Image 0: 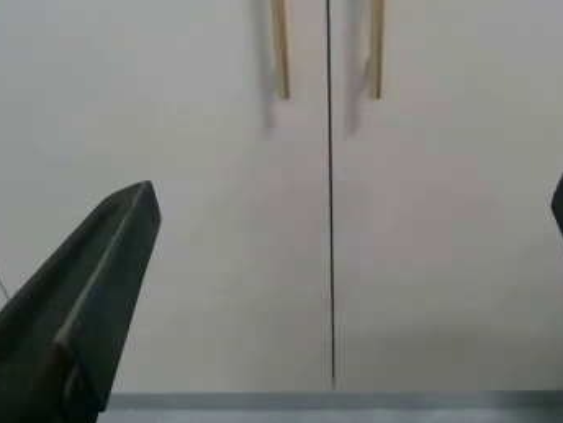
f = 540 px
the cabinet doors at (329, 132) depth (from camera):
21.4 inches
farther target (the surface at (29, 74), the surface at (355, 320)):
The surface at (355, 320)
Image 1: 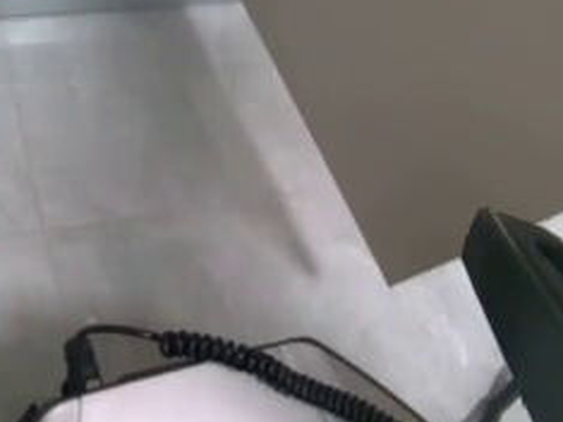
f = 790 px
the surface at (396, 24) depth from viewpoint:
29.5 inches
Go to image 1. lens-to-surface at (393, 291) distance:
40.3 inches
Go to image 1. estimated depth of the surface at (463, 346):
41.0 inches
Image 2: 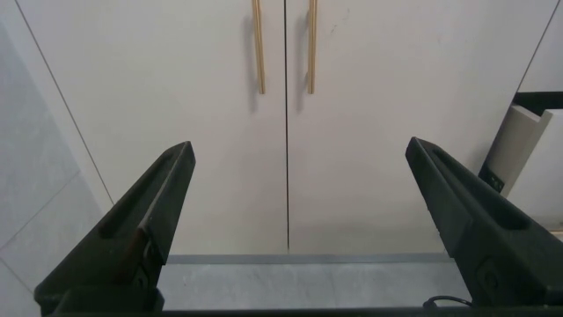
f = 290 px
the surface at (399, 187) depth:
25.4 inches
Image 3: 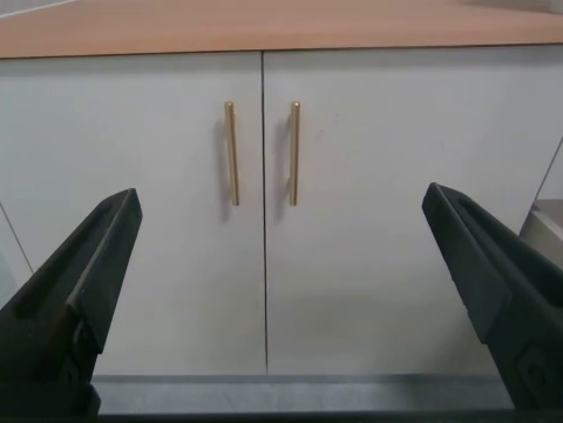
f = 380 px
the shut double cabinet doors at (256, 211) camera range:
23.6 inches
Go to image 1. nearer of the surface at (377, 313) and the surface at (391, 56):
The surface at (391, 56)
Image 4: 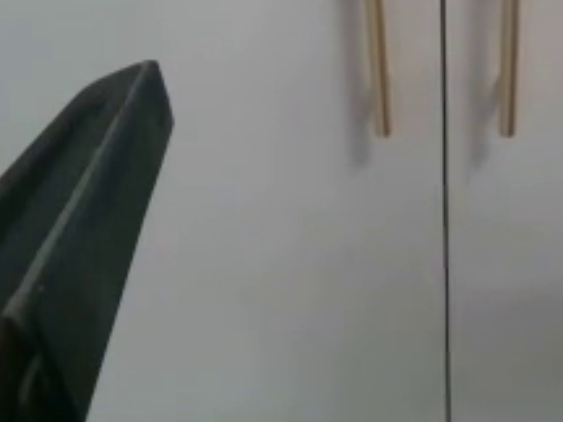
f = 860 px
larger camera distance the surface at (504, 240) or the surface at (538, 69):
The surface at (504, 240)
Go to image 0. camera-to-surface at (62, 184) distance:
23.7 inches
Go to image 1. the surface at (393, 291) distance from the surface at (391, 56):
14.2 inches
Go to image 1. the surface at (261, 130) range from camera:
40.4 inches
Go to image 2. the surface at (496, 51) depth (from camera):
18.7 inches
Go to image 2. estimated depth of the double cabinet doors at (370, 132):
22.3 inches
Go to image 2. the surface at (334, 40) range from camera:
18.4 inches
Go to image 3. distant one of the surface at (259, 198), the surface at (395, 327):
The surface at (395, 327)
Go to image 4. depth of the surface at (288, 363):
31.0 inches
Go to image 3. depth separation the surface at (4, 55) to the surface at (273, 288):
10.0 inches
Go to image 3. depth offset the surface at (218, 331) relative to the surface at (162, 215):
6.5 inches
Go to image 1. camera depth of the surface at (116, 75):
37.9 inches
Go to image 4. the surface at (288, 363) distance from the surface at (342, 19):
14.0 inches
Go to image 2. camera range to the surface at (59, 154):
22.1 inches
